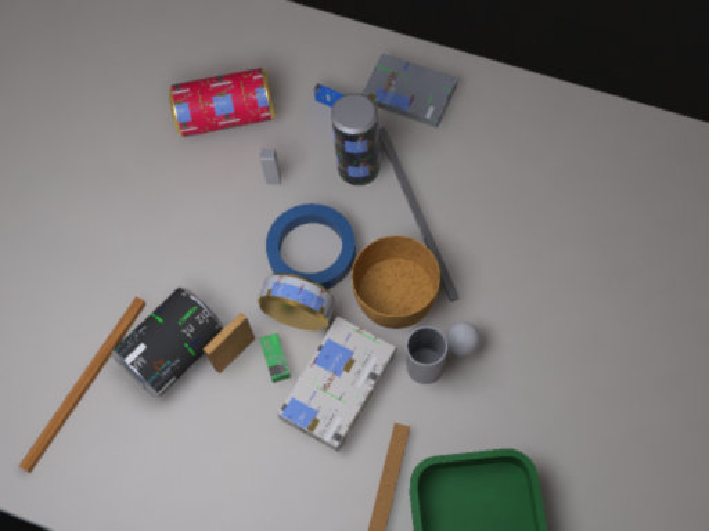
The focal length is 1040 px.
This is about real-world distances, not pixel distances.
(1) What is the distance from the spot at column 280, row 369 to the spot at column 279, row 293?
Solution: 9.3 centimeters
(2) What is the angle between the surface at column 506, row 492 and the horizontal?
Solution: 0°
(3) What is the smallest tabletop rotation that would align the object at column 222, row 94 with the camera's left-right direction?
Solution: 11°
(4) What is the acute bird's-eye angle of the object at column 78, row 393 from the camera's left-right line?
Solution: 60°
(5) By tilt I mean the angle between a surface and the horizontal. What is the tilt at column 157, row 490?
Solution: 0°
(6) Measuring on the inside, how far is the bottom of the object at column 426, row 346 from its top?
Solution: 6.9 centimeters
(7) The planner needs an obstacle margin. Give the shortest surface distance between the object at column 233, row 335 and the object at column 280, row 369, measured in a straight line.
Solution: 0.8 centimeters
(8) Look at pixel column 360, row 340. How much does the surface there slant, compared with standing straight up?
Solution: 90°
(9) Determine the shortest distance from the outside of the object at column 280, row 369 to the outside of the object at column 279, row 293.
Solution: 1.6 centimeters
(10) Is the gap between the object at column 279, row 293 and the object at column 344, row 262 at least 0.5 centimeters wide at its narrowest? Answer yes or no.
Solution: yes
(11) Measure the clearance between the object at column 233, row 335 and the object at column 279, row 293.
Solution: 2.3 centimeters
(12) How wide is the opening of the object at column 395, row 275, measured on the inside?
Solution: 9.7 centimeters
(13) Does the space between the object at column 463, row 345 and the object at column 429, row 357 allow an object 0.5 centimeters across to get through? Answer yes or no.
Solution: yes
